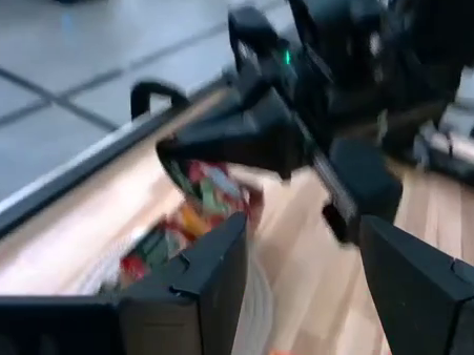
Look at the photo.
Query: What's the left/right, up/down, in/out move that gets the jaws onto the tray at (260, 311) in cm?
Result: Looks like 3.2 centimeters to the left, 20.2 centimeters down and 18.6 centimeters forward.
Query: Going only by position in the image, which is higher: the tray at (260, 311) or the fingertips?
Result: The fingertips are higher in the image.
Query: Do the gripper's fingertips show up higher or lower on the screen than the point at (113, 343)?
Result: The gripper's fingertips are higher in the image.
